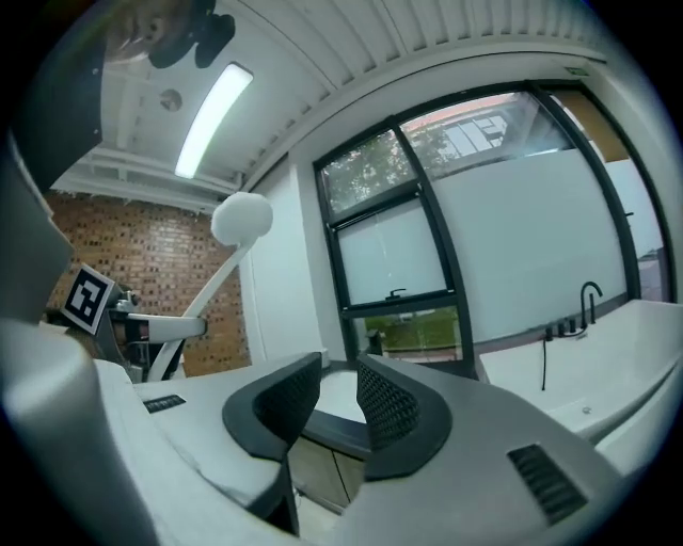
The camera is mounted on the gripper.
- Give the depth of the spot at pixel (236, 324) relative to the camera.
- Looking through the camera, the spot at pixel (236, 324) is about 209 cm away.
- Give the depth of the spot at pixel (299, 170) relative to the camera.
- Looking through the camera, the spot at pixel (299, 170) is about 158 cm away.
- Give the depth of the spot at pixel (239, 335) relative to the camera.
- Looking through the camera, the spot at pixel (239, 335) is about 209 cm away.
